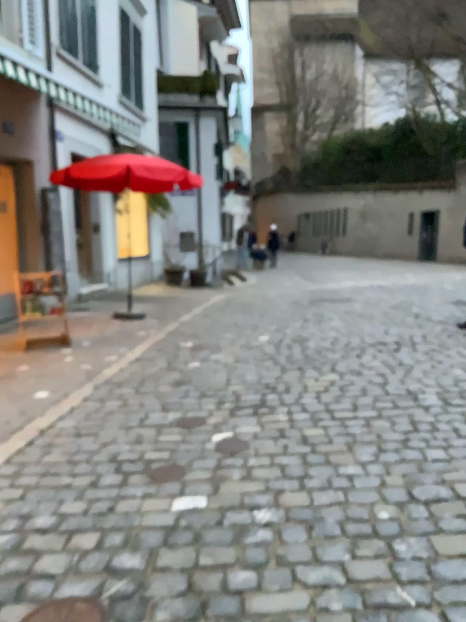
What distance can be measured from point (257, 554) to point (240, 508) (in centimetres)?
35

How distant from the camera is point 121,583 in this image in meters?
1.89

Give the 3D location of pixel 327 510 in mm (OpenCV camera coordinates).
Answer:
(416, 894, 2283)

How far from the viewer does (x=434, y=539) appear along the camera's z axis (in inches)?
80.0

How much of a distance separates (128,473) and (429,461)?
5.08ft

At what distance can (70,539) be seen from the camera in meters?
2.17

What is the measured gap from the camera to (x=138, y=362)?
15.9 ft

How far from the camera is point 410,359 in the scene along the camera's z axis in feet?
15.0

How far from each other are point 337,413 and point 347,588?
169 cm

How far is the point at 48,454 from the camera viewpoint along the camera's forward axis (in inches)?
118

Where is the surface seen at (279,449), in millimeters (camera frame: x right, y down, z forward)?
(265, 816, 2953)

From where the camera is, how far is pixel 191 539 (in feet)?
6.99

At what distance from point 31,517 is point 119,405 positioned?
142 cm

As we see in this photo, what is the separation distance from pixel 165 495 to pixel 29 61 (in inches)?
158

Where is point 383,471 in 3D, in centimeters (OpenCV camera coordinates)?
(75, 83, 261)

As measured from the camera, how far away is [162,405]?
3744mm

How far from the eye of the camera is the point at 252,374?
4414 millimetres
